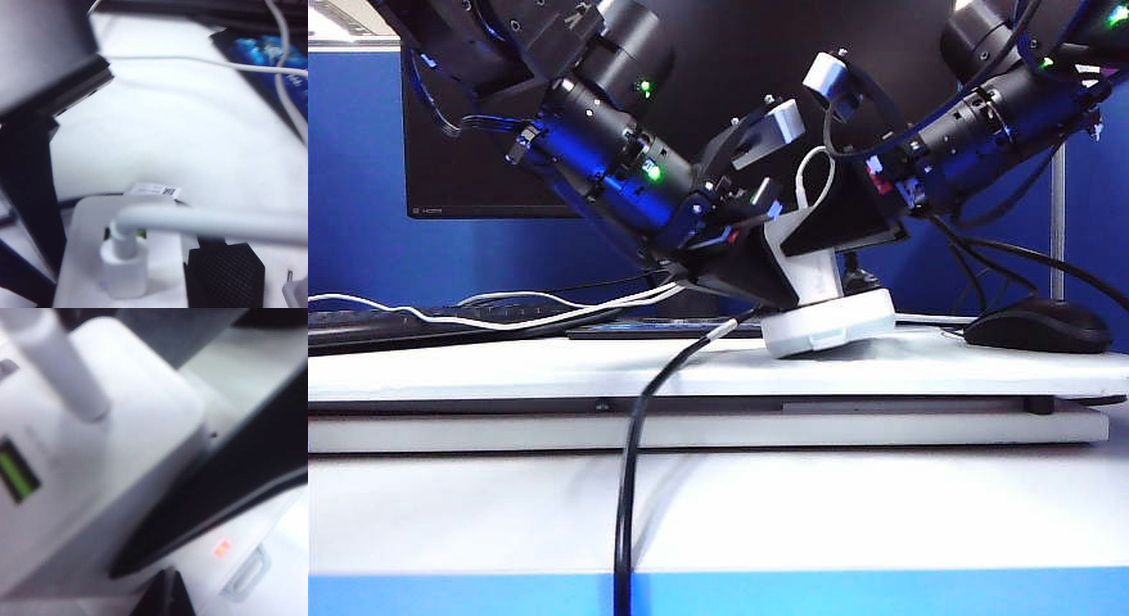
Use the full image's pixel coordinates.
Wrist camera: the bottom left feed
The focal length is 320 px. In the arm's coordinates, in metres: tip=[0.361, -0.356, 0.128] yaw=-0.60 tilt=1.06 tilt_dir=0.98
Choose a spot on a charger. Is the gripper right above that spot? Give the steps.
Charger: at (74, 474)
Where the gripper would land: (169, 575)
Error right in the picture ≈ -0.012 m
Error up in the picture ≈ 0.007 m
Picture right, in the arm's axes = (cos(yaw), sin(yaw)) = (cos(-0.60), sin(-0.60)) = (0.825, -0.565)
Picture up, in the arm's axes = (-sin(yaw), cos(yaw)) = (0.565, 0.825)
Move = error right · picture right + error up · picture up = -0.012 · (0.825, -0.565) + 0.007 · (0.565, 0.825) = (-0.006, 0.013) m
New position = tip + move = (0.361, -0.356) + (-0.006, 0.013) = (0.355, -0.343) m
Distance to move = √((-0.006)² + 0.013²) = 0.014 m
Lined up (within 0.02 m)? 0.014 < 0.02, so yes
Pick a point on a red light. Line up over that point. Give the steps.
Red light: at (221, 547)
Where the gripper would land: (169, 575)
Error right in the picture ≈ 0.017 m
Error up in the picture ≈ 0.015 m
Picture right, in the arm's axes = (cos(yaw), sin(yaw)) = (cos(-0.60), sin(-0.60)) = (0.825, -0.565)
Picture up, in the arm's axes = (-sin(yaw), cos(yaw)) = (0.565, 0.825)
Move = error right · picture right + error up · picture up = 0.017 · (0.825, -0.565) + 0.015 · (0.565, 0.825) = (0.022, 0.003) m
New position = tip + move = (0.361, -0.356) + (0.022, 0.003) = (0.383, -0.353) m
Distance to move = √(0.022² + 0.003²) = 0.022 m
Already lined up (within 0.02 m)? 0.022 ≥ 0.02, so no
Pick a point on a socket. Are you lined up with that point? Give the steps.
Socket: at (248, 574)
Where the gripper would land: (169, 575)
Error right in the picture ≈ 0.028 m
Error up in the picture ≈ 0.008 m
Picture right, in the arm's axes = (cos(yaw), sin(yaw)) = (cos(-0.60), sin(-0.60)) = (0.825, -0.565)
Picture up, in the arm's axes = (-sin(yaw), cos(yaw)) = (0.565, 0.825)
Move = error right · picture right + error up · picture up = 0.028 · (0.825, -0.565) + 0.008 · (0.565, 0.825) = (0.028, -0.009) m
New position = tip + move = (0.361, -0.356) + (0.028, -0.009) = (0.389, -0.365) m
Distance to move = √(0.028² + (-0.009)²) = 0.029 m
Lined up (within 0.02 m)? 0.029 ≥ 0.02, so no
